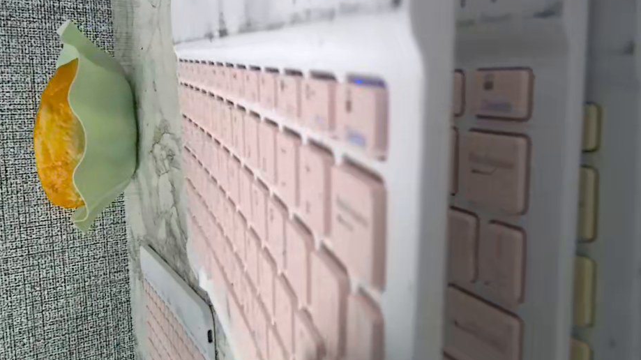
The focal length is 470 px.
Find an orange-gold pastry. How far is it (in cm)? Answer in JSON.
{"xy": [61, 140], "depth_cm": 48.3}
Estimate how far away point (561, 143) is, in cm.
8.5
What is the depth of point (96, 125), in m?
0.487
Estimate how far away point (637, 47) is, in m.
0.087
